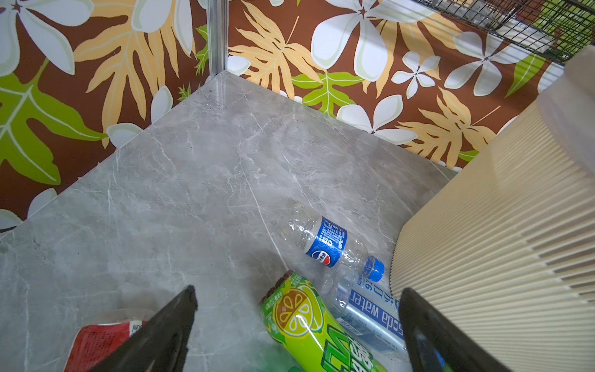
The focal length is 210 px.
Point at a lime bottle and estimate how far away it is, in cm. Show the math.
Pixel: (308, 325)
Opposite edges: (293, 356), (335, 320)
Apparent size = sqrt((335 - 293)^2 + (356 - 320)^2) = 55 px
True size: about 5.5 cm
Distance = focal length * true size / apparent size = 210 * 5.5 / 55 = 21.0 cm
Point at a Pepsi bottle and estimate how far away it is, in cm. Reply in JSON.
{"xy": [325, 244], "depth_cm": 28.7}
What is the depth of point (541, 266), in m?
0.161
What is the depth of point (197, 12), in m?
0.461
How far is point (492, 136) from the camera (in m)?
0.529
